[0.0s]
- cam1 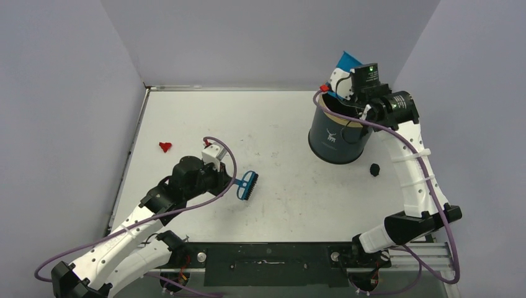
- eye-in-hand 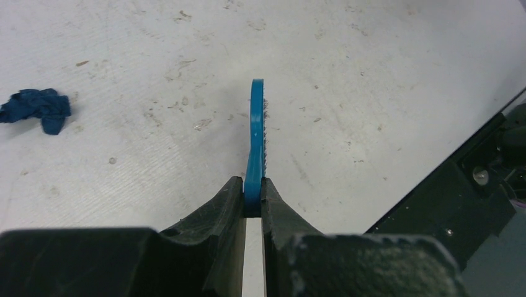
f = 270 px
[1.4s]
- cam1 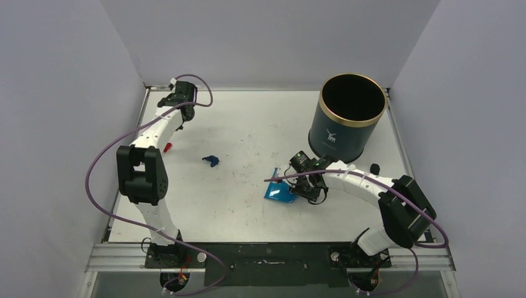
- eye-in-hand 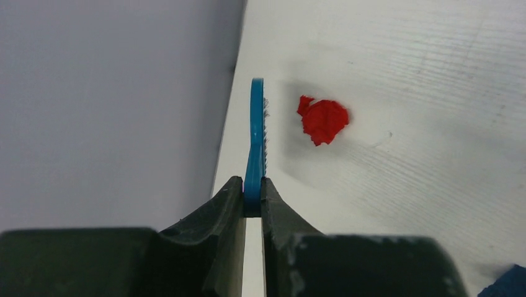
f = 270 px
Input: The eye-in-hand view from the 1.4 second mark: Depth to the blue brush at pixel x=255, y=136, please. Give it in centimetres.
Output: 17.6
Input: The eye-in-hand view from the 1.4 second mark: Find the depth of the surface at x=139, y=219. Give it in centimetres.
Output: 38.3
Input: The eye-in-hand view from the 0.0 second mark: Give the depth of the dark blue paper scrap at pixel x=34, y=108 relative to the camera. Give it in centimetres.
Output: 24.6
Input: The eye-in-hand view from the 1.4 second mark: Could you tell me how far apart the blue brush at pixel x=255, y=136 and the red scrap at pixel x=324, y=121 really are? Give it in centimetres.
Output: 10.8
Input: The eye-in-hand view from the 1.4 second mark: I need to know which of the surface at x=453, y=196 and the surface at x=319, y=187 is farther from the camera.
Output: surface at x=319, y=187
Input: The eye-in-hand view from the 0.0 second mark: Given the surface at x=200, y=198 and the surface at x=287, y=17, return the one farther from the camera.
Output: surface at x=287, y=17
